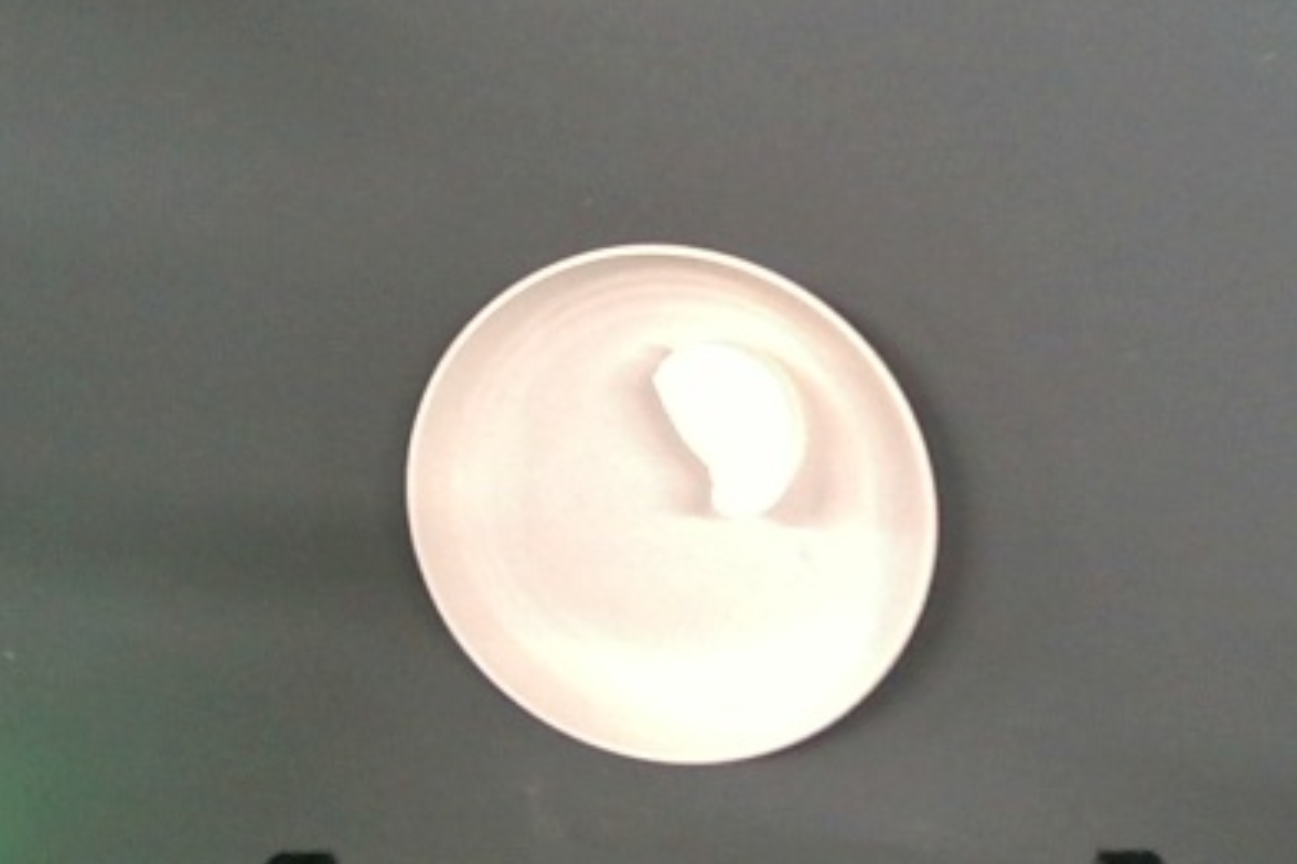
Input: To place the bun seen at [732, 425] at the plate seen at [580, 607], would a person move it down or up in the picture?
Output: down
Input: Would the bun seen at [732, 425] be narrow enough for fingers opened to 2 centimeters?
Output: No
